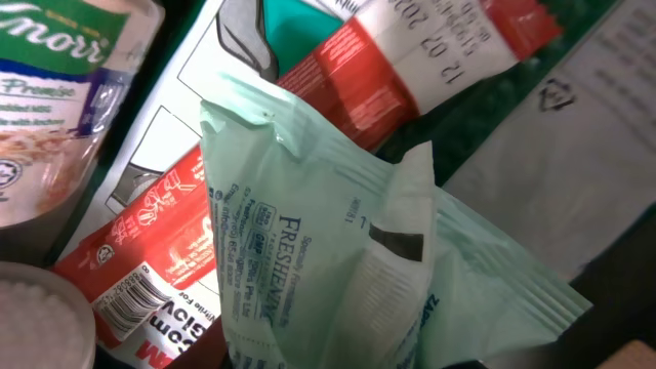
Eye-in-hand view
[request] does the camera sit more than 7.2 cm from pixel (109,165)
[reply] yes
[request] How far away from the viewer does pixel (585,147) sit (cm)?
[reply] about 8.4 cm
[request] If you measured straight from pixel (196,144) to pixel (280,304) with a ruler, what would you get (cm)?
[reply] about 5.1 cm
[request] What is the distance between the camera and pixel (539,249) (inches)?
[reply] about 3.6 in
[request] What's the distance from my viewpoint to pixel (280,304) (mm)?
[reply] about 63 mm
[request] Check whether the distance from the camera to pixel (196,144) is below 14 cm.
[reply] yes
